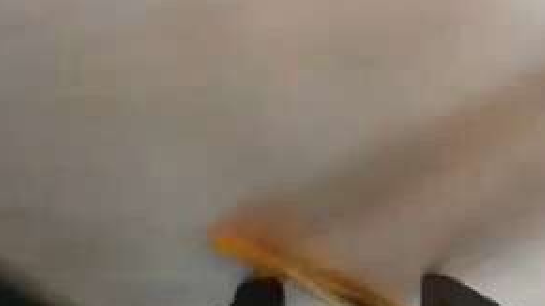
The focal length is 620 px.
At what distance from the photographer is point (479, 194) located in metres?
0.089

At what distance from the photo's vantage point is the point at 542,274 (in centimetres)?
10.5

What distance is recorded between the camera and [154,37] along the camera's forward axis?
70 millimetres

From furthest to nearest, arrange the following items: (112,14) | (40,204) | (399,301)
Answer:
(399,301) > (40,204) > (112,14)

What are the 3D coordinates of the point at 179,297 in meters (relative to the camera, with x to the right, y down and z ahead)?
(-0.016, 0.025, 0.106)

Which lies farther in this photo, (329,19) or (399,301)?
(399,301)

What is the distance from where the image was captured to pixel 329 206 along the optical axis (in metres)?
0.091

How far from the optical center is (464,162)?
8.5 centimetres

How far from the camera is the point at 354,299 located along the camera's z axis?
10.8 centimetres

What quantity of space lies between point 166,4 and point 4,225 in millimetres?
45

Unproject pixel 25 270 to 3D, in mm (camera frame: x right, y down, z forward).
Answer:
(-39, 19, 99)

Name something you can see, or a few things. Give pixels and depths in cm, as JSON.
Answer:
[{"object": "thin orange brush handle", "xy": [318, 284], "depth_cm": 10.3}]

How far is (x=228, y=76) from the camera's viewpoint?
7.4 cm

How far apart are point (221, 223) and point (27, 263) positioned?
1.27 inches

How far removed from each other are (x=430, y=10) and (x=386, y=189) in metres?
0.029

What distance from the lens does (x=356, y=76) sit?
7.4cm

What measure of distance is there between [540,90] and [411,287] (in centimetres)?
4.5
